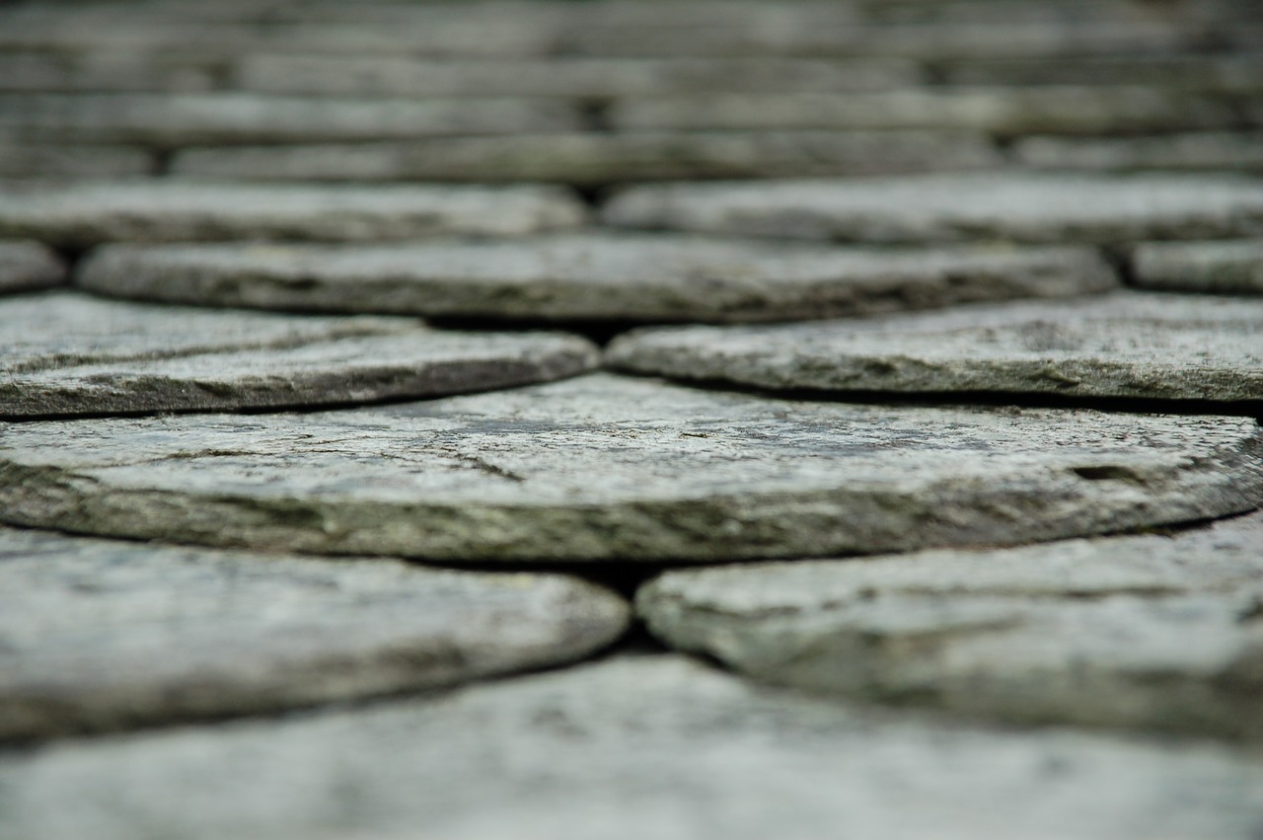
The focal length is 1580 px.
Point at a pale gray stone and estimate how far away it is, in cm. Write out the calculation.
Pixel: (591, 278)
Edge pixels: (76, 278), (1114, 278)
Size in the image = 1114 - 76 = 1038 px
Real size ≈ 20.0 cm
Distance from the camera = focal length · real size / size in the image = 1580 · 20.0 / 1038 = 30.4 cm
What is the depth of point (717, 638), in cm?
20.9
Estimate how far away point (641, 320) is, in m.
0.297
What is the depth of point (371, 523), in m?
0.221
